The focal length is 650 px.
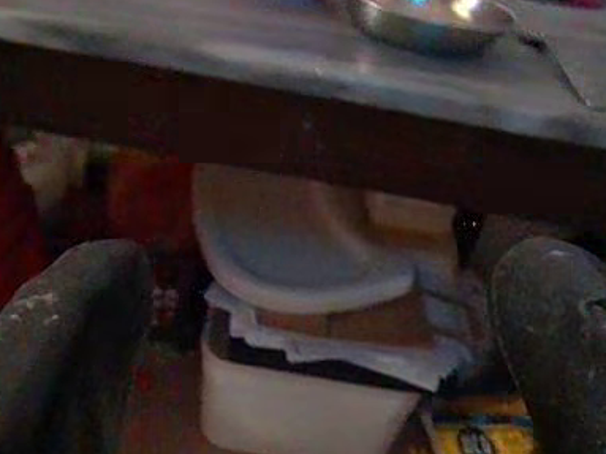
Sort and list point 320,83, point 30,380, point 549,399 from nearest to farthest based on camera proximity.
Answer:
1. point 30,380
2. point 549,399
3. point 320,83

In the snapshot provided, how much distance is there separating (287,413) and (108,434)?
85.6 cm

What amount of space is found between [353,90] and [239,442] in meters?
0.705

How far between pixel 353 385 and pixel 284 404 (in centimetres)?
10.6

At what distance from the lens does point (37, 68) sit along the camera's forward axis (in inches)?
16.17

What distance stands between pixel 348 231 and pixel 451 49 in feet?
1.794

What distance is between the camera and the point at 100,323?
3.03 inches

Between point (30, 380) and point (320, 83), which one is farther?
point (320, 83)

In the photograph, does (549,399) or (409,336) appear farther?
(409,336)

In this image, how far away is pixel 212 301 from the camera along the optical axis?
0.866 meters

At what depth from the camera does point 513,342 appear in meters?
0.096

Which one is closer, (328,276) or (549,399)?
(549,399)

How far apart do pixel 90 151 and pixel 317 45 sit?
67.2 cm

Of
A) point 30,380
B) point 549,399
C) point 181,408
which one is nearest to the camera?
point 30,380

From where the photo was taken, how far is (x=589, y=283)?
0.083 m

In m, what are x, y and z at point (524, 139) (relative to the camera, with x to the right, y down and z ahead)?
(0.147, -0.058, 0.434)

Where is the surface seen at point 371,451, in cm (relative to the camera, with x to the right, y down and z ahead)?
(9.9, 33.1, 94.8)

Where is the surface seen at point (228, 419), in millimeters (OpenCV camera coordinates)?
(-108, 278, 923)

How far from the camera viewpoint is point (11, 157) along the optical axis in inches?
29.02

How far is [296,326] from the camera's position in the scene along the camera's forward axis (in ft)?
2.790

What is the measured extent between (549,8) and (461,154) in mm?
315

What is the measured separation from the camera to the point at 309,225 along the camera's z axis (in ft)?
3.171

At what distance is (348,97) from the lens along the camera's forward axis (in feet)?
1.307
